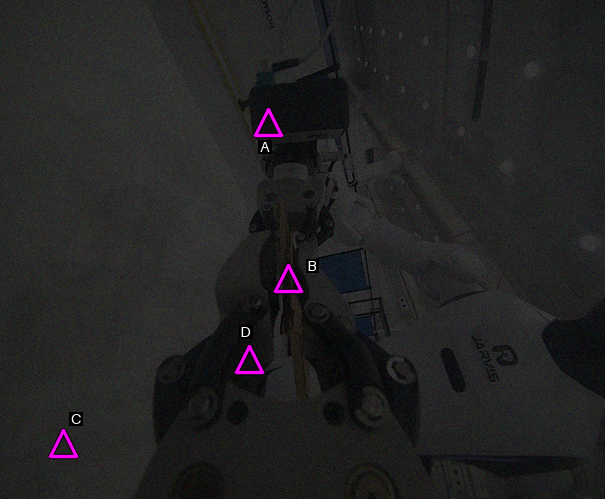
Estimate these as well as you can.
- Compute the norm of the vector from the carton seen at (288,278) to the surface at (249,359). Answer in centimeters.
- 4.7 centimetres
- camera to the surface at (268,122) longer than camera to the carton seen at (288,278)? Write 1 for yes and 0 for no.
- 1
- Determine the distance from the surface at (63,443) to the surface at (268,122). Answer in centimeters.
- 31.4 centimetres
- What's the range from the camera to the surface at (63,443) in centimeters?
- 17.1 centimetres
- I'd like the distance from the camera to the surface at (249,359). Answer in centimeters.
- 8.6 centimetres
